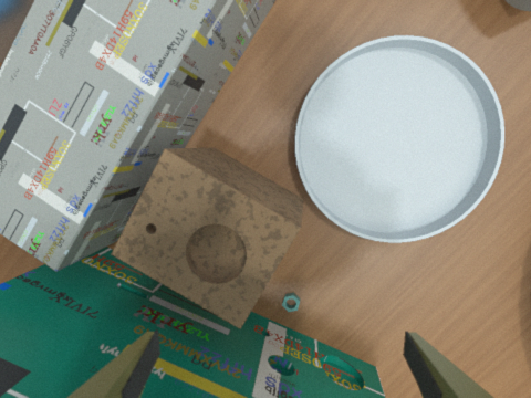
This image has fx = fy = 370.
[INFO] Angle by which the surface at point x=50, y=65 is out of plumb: 90 deg
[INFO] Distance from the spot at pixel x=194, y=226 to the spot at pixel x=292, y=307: 4.1 inches
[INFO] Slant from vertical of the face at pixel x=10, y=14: 0 deg
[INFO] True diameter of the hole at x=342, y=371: 1.1 inches
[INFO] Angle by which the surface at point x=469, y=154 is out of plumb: 90 deg
